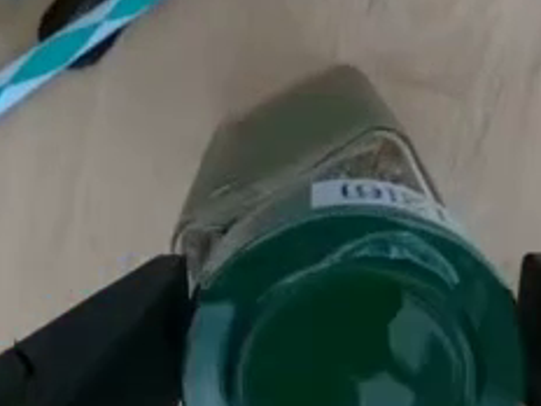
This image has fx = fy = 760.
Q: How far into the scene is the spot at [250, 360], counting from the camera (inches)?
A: 3.5 inches
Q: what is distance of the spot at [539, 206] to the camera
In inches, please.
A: 7.9 inches
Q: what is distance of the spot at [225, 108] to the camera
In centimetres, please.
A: 19.4 centimetres
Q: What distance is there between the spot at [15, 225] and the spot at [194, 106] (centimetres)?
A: 5.9 centimetres
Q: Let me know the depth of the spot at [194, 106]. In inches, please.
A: 7.6 inches
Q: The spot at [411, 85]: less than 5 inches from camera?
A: Nope
